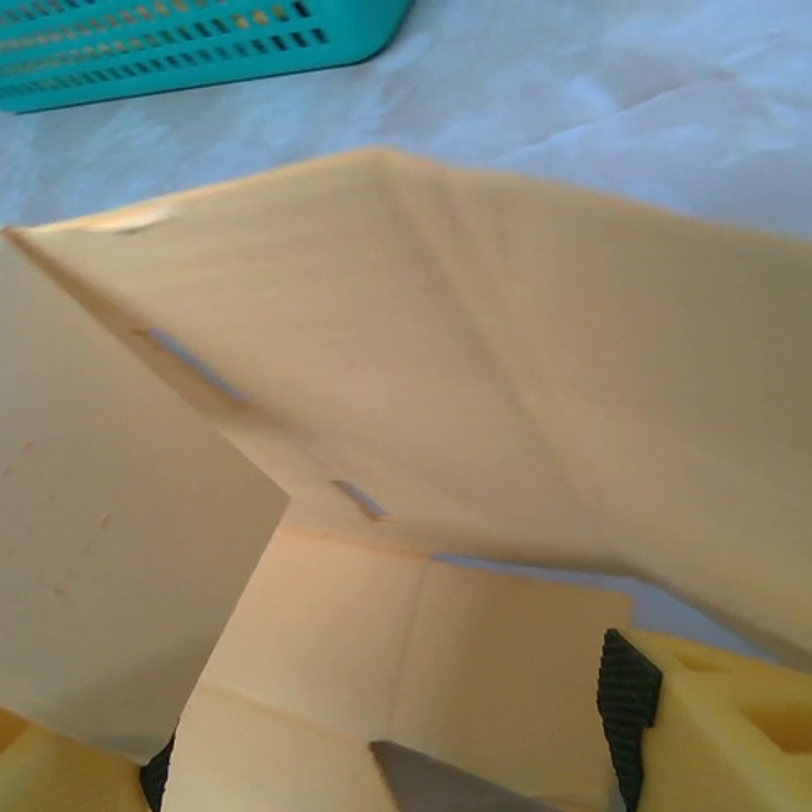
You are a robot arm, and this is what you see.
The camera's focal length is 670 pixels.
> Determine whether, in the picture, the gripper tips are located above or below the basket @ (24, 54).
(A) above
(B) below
B
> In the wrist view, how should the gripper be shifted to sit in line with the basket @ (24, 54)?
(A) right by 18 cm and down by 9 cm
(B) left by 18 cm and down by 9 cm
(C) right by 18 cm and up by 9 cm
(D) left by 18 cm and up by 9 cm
D
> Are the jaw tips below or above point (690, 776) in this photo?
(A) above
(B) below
A
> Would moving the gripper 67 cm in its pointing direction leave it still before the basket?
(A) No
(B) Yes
A
